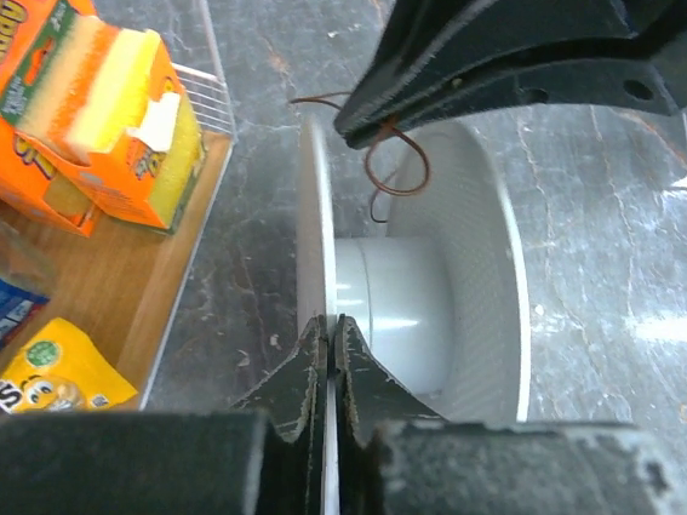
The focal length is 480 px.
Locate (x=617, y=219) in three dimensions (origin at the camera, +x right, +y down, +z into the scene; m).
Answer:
(0.229, -0.031, 0.398)

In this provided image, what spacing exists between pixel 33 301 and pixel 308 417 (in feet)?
0.931

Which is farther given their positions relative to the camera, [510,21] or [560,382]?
[560,382]

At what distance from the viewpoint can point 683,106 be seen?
11.5 cm

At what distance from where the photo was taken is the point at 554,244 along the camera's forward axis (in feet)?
1.261

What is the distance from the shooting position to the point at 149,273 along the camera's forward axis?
32.6cm

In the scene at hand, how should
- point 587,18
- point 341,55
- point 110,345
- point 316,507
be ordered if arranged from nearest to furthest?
point 316,507, point 587,18, point 110,345, point 341,55

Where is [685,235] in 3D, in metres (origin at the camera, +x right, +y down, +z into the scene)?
(0.290, -0.018, 0.402)

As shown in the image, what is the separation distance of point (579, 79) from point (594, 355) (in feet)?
0.965

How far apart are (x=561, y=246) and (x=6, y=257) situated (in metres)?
0.388

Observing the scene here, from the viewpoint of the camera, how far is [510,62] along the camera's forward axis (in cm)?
13.8

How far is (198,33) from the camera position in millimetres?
399

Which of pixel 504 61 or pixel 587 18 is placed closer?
pixel 587 18

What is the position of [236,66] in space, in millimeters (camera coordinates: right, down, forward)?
(-88, -159, 395)

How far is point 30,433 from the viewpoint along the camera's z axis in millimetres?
32

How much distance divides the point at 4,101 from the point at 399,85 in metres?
0.179

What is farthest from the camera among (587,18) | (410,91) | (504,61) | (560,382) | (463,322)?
(560,382)

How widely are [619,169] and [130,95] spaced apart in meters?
0.388

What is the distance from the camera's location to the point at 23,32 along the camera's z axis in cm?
21.9

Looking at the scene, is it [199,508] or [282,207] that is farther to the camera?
[282,207]

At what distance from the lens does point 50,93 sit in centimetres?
22.5

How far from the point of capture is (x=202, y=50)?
1.298ft

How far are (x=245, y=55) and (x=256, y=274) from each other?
0.190 metres
